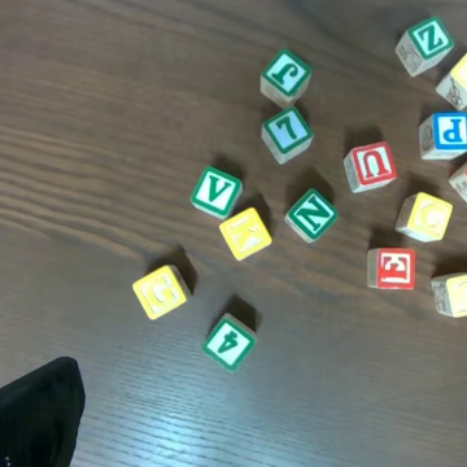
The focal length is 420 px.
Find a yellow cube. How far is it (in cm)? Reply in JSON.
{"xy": [161, 291], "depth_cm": 30.7}
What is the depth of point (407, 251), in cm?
32.1
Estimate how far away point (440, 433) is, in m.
0.342
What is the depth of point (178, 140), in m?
0.348
